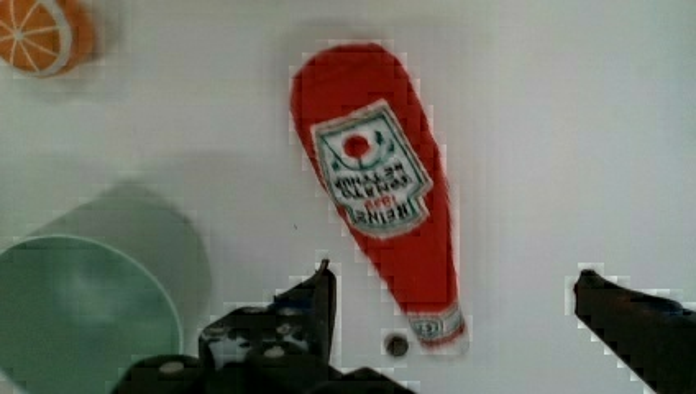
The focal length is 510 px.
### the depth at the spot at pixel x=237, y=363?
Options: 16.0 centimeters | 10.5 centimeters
10.5 centimeters

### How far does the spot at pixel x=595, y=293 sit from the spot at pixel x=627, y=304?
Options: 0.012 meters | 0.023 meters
0.012 meters

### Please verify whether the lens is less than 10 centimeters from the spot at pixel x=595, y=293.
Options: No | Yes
No

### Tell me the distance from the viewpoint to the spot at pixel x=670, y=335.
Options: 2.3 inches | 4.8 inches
4.8 inches

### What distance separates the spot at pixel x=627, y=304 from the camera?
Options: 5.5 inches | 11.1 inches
5.5 inches

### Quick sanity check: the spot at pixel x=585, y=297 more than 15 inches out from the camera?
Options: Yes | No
No

